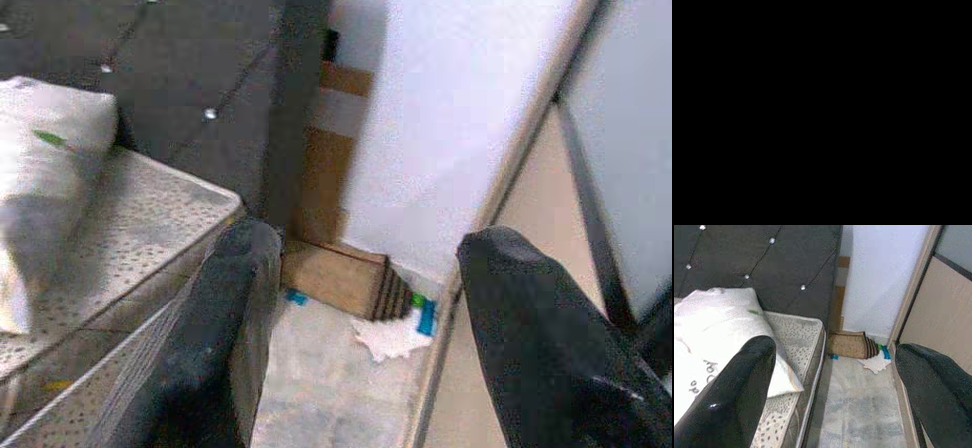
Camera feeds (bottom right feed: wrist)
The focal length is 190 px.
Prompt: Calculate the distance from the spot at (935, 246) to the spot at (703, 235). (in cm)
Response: Estimated: 107.4 centimeters.

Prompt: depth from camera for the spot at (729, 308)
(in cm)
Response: Looks like 64.0 centimeters.

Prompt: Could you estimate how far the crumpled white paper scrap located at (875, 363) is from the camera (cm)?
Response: Approximately 121.4 centimeters.

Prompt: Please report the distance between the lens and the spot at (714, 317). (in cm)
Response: The depth is 60.3 centimeters.

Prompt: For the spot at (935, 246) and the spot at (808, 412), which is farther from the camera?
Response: The spot at (935, 246) is the farther one.

